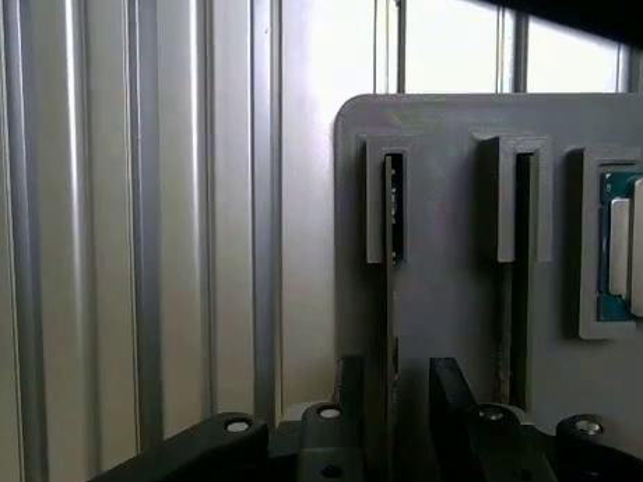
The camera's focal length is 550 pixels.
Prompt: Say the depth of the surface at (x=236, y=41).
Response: approximately 17.7 cm

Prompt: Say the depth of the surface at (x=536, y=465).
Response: approximately 8.8 cm

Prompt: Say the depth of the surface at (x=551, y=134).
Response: approximately 16.8 cm

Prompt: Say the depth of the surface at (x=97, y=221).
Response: approximately 18.5 cm

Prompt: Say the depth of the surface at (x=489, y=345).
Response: approximately 17.5 cm

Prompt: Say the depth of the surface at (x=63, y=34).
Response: approximately 17.9 cm

